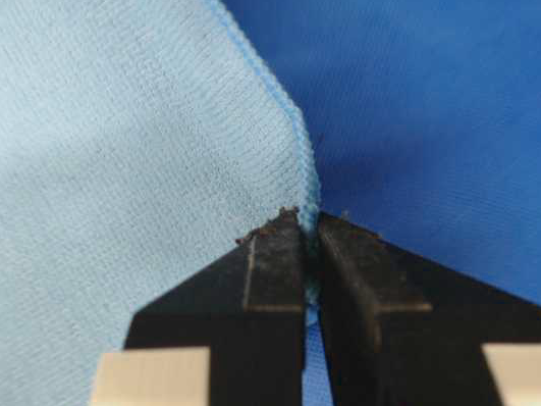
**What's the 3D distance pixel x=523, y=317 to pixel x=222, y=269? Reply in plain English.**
As the crow flies, pixel x=523, y=317 to pixel x=222, y=269 is 1.7 in.

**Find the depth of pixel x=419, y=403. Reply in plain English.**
Along the camera's viewing axis, pixel x=419, y=403 is 3.1 in out.

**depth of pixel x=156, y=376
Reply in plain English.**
The camera sees pixel x=156, y=376 at a depth of 3.0 in.

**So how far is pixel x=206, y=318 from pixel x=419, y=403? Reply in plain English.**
distance from pixel x=206, y=318 to pixel x=419, y=403 is roughly 1.1 in

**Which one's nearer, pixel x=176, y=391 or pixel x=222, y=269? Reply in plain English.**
Between pixel x=176, y=391 and pixel x=222, y=269, the one that comes first in depth is pixel x=176, y=391.

